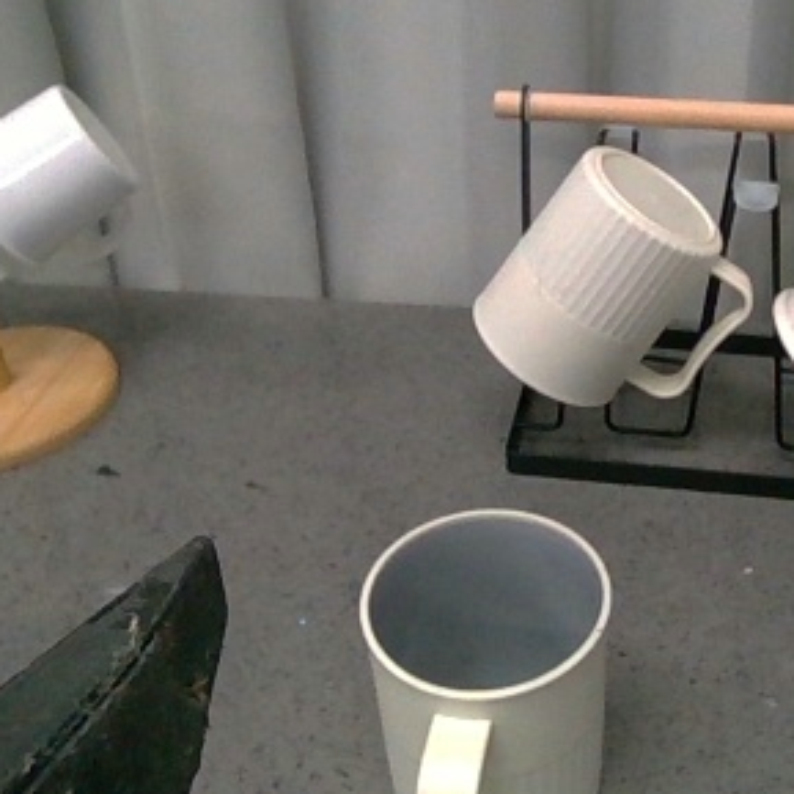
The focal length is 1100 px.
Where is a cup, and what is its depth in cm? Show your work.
Location: (490, 707)
Opposite edges: (382, 737), (603, 693)
Span in pixels = sqrt((603 - 382)**2 + (737 - 693)**2) = 225 px
True span ~ 7.2 cm
Depth = focal length * true span / span in pixels = 1100 * 7.2 / 225 = 35.2 cm
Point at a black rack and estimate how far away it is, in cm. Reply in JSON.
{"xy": [740, 446], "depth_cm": 57.6}
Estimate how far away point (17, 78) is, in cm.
63.4
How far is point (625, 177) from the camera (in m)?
0.496
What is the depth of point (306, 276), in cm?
71.3
